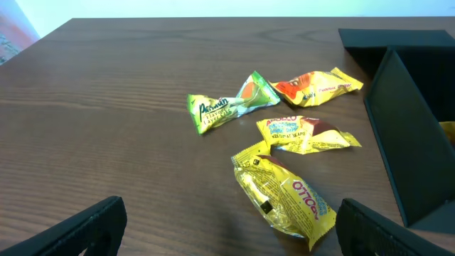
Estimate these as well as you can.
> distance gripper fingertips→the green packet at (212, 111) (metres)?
About 0.203 metres
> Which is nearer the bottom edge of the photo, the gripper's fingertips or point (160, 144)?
The gripper's fingertips
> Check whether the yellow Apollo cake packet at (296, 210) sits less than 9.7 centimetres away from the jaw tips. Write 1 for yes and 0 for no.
0
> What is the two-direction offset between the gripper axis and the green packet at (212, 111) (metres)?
0.021 metres to the left, 0.036 metres down
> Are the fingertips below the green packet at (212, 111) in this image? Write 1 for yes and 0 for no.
1
